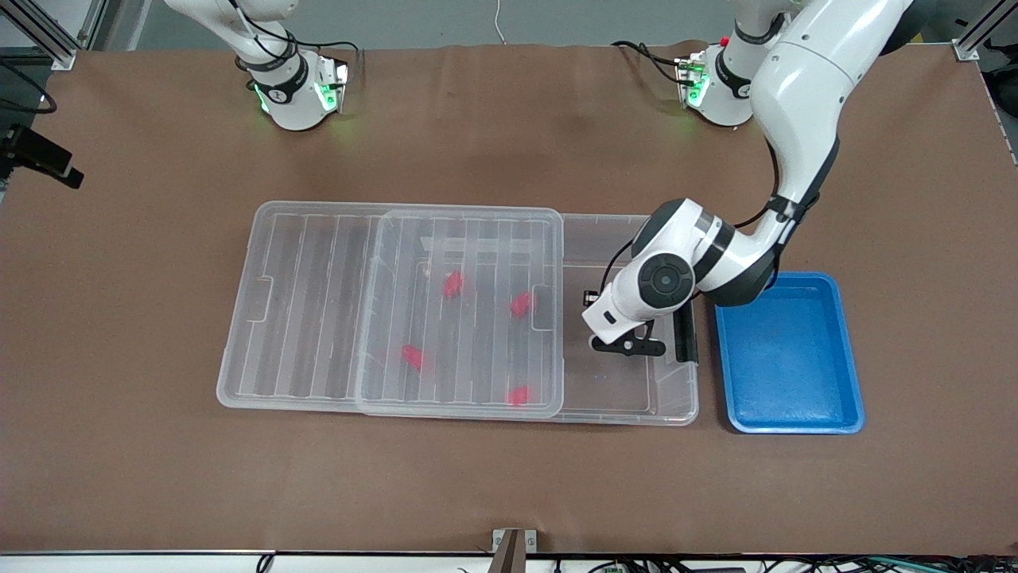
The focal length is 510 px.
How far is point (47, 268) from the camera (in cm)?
117.6
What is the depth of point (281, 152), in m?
1.285
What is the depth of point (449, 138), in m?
1.285
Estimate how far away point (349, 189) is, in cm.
124.7
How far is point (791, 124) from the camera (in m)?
0.635
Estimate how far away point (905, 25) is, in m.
0.654
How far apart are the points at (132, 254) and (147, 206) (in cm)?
12.7
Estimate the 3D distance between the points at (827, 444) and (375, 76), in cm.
136.3
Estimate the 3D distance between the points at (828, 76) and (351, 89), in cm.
111.4
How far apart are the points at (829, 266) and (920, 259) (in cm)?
20.3
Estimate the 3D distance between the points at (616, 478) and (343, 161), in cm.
96.7
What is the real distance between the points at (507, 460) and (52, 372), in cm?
98.5
